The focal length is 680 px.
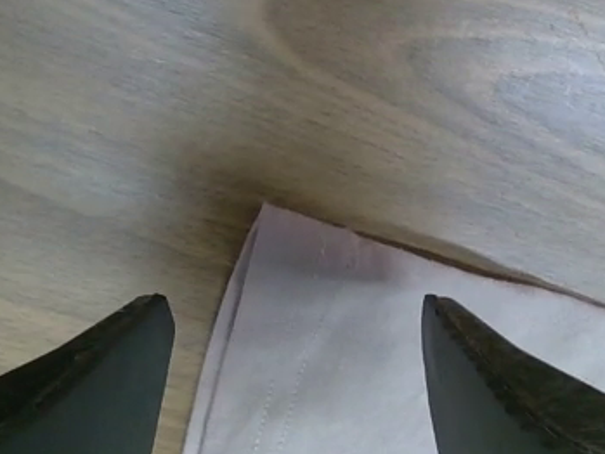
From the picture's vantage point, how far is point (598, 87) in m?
0.159

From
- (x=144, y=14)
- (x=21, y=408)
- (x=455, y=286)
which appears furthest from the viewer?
(x=455, y=286)

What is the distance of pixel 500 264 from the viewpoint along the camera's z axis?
0.173 metres

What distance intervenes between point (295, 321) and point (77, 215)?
0.199 feet

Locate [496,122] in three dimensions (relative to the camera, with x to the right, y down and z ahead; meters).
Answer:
(0.047, -0.025, 0.161)

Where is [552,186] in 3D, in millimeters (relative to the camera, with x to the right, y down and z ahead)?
(62, -10, 166)

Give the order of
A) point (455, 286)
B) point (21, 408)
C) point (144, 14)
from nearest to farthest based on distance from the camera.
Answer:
point (21, 408), point (144, 14), point (455, 286)

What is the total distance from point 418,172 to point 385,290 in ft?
0.104

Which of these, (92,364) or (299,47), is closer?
(92,364)

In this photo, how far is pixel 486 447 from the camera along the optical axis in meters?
0.096

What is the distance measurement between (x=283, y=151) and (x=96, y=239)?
5.2cm

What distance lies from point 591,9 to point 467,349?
9.2cm

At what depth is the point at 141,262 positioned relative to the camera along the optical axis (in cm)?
17.2

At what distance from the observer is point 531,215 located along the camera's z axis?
0.169 meters

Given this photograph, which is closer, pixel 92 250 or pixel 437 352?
pixel 437 352

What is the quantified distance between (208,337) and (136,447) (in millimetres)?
56

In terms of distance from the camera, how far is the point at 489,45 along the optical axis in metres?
0.156

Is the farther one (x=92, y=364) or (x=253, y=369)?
(x=253, y=369)

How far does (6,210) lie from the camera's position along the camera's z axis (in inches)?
6.59

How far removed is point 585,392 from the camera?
89 mm

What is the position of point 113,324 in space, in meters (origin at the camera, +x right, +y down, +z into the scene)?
(-0.034, 0.018, 0.124)

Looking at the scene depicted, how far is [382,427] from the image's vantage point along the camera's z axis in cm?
18.8
